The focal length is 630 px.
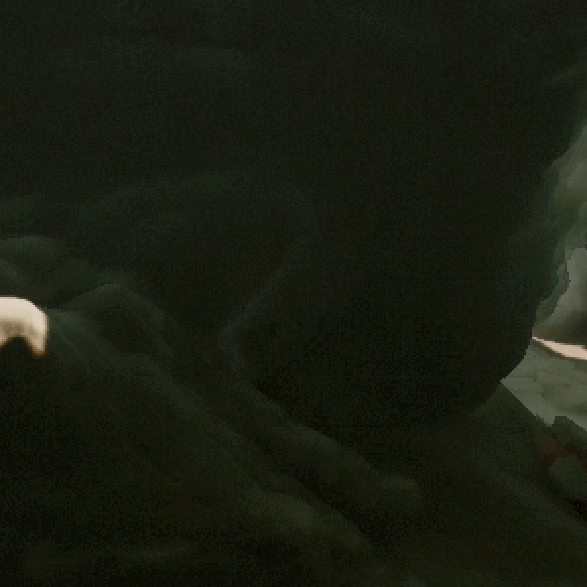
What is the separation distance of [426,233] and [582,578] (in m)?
7.53

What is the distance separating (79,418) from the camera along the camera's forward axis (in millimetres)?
7553

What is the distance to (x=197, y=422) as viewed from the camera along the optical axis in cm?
936

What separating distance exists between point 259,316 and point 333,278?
1775 millimetres

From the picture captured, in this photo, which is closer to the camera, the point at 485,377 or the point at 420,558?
the point at 420,558

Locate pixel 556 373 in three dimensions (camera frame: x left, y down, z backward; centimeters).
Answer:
(-1163, 357, -2660)

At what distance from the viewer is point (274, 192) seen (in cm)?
1284

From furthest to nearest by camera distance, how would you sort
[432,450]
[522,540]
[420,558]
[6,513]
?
[432,450] → [522,540] → [420,558] → [6,513]

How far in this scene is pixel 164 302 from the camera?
11350 mm

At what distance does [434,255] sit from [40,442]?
28.8 ft

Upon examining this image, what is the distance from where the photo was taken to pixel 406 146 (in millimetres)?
13896

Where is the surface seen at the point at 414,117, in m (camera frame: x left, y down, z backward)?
(-2.66, -3.68, -14.05)

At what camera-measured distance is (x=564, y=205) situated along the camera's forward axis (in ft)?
60.4

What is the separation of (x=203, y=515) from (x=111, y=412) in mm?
1754

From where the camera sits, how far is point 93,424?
767cm

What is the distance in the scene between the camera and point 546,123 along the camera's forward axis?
1413cm

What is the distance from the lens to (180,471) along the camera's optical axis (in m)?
8.23

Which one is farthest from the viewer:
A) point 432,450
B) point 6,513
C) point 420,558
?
point 432,450

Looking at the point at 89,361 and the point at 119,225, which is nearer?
the point at 89,361

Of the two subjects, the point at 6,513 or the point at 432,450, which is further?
the point at 432,450

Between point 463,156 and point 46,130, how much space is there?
8426 millimetres

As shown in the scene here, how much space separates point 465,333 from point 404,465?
3.07 m

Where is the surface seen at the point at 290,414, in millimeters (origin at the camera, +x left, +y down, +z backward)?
(33, 2518, -12663)
